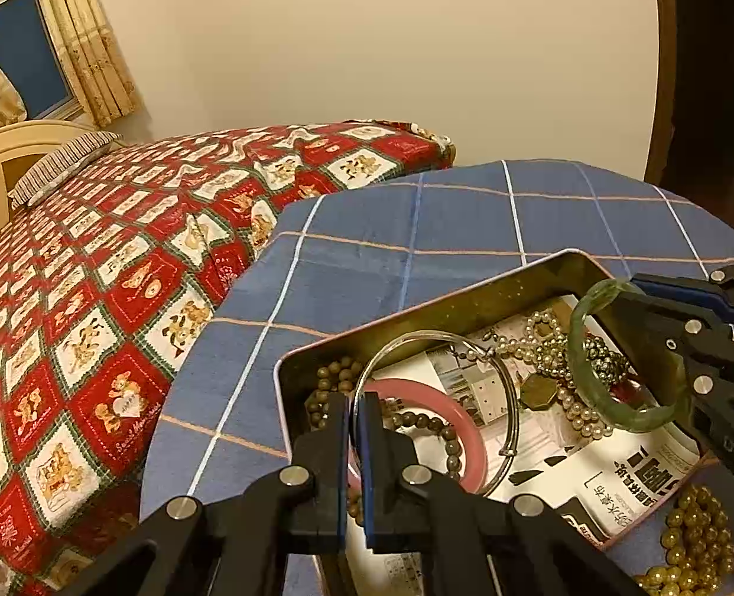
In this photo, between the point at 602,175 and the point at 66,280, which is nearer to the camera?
the point at 602,175

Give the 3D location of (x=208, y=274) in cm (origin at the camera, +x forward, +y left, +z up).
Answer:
(33.3, 15.4, 2.4)

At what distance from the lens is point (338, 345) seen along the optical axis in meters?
0.19

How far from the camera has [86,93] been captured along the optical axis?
50.96 inches

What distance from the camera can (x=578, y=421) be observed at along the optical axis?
0.17 meters

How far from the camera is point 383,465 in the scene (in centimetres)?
8.0

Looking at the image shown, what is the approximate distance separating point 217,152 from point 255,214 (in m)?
0.40

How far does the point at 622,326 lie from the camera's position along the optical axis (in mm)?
182

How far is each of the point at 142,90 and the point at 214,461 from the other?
235.6cm

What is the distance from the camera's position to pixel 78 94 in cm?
125.8

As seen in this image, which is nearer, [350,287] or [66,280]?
[350,287]

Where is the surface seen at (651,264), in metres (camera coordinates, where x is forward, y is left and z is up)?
(0.240, -0.244, 0.031)

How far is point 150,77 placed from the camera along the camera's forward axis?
1635 mm

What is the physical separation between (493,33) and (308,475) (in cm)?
137.7

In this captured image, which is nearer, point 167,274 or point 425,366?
point 425,366

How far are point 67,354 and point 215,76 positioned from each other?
209.8 cm

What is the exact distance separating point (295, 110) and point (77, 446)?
1.83 metres

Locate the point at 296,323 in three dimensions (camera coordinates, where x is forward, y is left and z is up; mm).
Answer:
(258, 50, -18)

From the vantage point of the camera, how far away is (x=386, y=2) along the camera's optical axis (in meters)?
1.05

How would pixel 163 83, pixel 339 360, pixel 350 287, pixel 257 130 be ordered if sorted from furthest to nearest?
pixel 163 83 > pixel 257 130 > pixel 350 287 > pixel 339 360

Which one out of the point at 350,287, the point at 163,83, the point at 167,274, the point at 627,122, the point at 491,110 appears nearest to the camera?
the point at 350,287

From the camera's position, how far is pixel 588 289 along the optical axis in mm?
208

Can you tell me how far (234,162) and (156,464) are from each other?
49.2 centimetres
